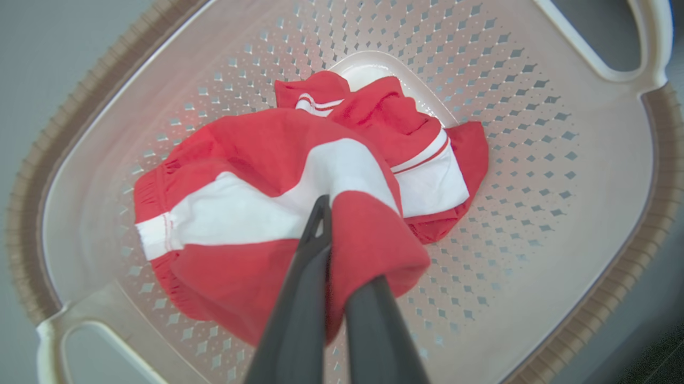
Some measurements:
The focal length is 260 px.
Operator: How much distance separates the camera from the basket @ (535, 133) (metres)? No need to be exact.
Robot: 0.18 m
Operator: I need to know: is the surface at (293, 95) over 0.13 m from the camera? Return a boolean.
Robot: True
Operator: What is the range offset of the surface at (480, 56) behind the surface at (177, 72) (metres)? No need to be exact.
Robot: 0.05 m
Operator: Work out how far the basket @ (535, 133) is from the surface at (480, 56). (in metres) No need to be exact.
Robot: 0.07 m
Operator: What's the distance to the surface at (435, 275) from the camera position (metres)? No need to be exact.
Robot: 0.21 m
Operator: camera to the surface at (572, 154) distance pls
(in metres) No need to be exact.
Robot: 0.16 m
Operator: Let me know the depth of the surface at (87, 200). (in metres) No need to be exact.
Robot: 0.13 m
